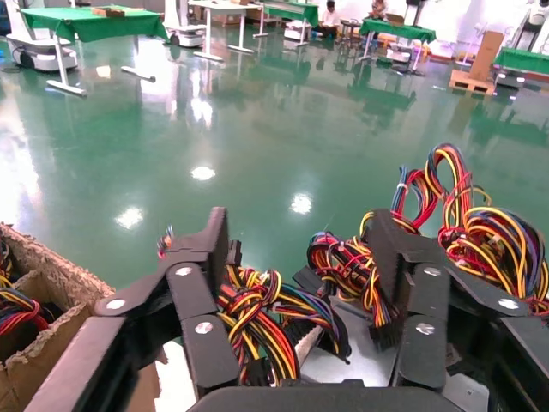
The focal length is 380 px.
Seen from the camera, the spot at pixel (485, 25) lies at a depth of 6.34 metres.
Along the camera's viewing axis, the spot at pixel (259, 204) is 2.37 metres out.
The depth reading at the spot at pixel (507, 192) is 2.94 metres.
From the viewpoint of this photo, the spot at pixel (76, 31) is 3.13 metres away.
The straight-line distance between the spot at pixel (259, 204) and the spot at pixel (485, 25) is 6.23 metres.
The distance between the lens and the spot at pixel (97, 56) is 4.74 metres.
